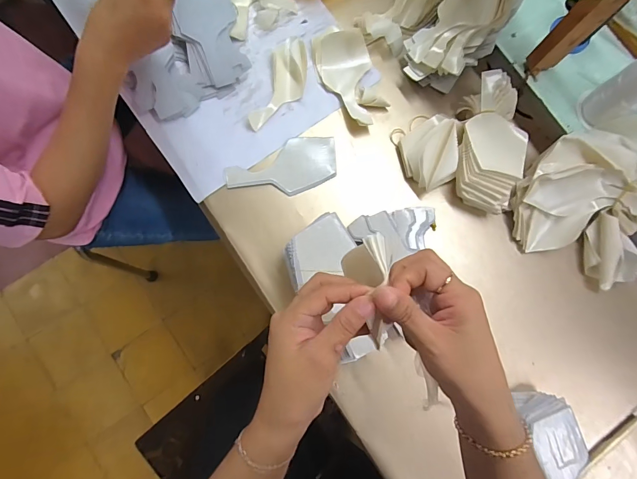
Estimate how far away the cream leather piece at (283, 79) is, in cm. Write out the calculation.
Opposite edges: (292, 38), (255, 132)
Physical size ≈ 17.0 cm
Apparent size = √((292 − 255)² + (132 − 38)²) = 101 px
Focal length ≈ 360 px
Distance from the camera = focal length × physical size ÷ apparent size = 360 × 17.0 ÷ 101 = 60.6 cm
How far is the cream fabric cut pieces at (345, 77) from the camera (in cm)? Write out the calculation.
Opposite edges: (330, 28), (368, 125)
Physical size ≈ 17.7 cm
Apparent size = √((368 − 330)² + (125 − 28)²) = 104 px
Distance from the camera = focal length × physical size ÷ apparent size = 360 × 17.7 ÷ 104 = 61.3 cm
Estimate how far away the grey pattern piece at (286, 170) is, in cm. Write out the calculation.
Opposite edges: (227, 188), (335, 144)
Physical size ≈ 19.0 cm
Apparent size = √((335 − 227)² + (188 − 144)²) = 117 px
Distance from the camera = focal length × physical size ÷ apparent size = 360 × 19.0 ÷ 117 = 58.5 cm
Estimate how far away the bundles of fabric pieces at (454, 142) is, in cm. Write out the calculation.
Opposite edges: (494, 69), (494, 214)
Physical size ≈ 23.1 cm
Apparent size = 214 − 69 = 145 px
Distance from the camera = focal length × physical size ÷ apparent size = 360 × 23.1 ÷ 145 = 57.4 cm
